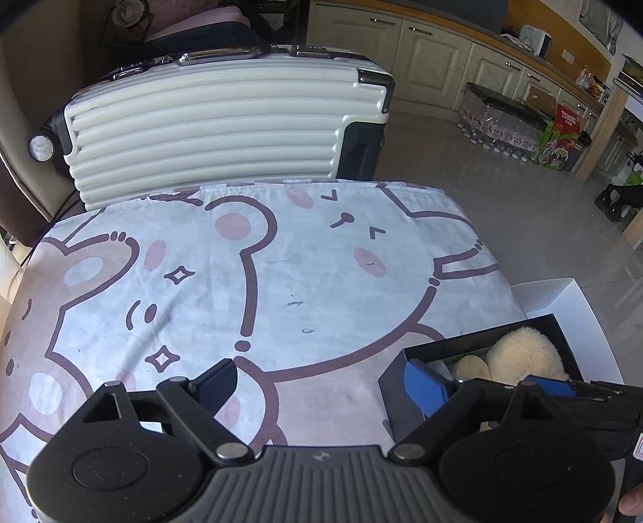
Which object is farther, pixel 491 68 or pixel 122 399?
pixel 491 68

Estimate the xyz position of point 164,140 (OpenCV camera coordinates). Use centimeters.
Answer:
(-20.2, -19.3, 31.8)

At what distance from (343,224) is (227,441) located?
337mm

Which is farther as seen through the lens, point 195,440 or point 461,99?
point 461,99

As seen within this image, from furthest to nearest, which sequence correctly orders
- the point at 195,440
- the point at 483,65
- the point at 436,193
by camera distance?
the point at 483,65 → the point at 436,193 → the point at 195,440

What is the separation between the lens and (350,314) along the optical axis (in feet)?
0.978

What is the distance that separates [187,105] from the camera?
0.290 meters

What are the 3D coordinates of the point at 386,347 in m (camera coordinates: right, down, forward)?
(0.064, 0.057, 0.279)

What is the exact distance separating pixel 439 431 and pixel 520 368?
211 mm

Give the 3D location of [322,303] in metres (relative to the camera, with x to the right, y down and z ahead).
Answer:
(0.003, 0.015, 0.303)

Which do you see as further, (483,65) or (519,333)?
(483,65)

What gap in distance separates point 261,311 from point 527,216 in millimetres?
930

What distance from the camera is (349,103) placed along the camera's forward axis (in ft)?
1.102

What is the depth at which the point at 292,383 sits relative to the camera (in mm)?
251

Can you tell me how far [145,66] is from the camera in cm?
28.8

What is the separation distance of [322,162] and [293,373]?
0.300m

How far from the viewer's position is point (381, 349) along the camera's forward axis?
0.910 feet

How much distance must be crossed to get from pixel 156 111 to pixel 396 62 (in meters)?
1.088

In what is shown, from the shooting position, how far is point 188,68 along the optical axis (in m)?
0.273

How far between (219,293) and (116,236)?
186 mm

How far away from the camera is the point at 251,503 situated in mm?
43

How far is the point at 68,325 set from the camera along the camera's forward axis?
25.2 cm

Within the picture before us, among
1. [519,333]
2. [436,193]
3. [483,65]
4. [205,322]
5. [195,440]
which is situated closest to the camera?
[195,440]
